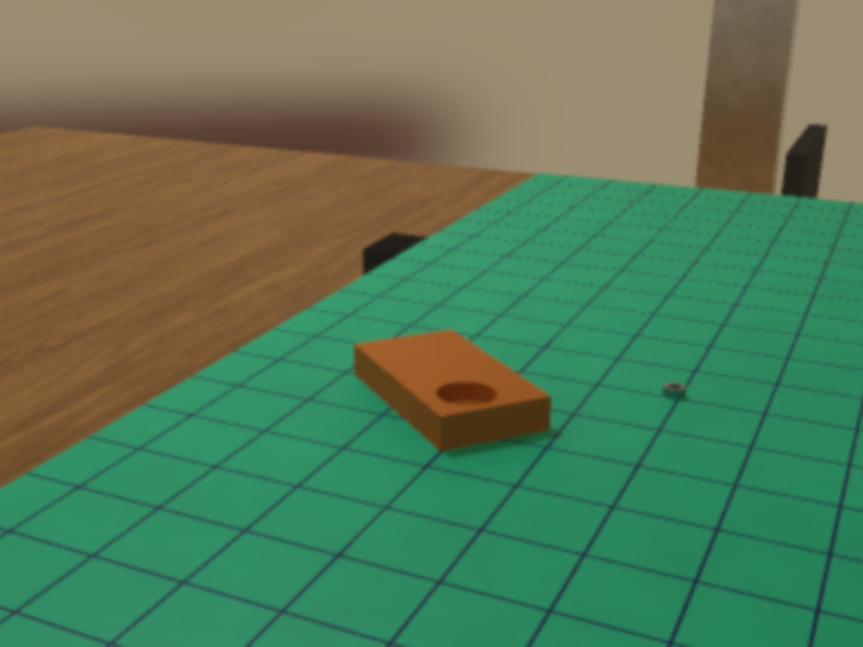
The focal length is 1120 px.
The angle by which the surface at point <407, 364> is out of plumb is 90 deg.
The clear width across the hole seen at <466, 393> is 3.8 cm.
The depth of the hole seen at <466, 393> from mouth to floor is 1.1 cm.
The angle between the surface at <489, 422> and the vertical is 0 deg.
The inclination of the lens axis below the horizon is 19 deg.
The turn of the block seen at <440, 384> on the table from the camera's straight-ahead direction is 27 deg.
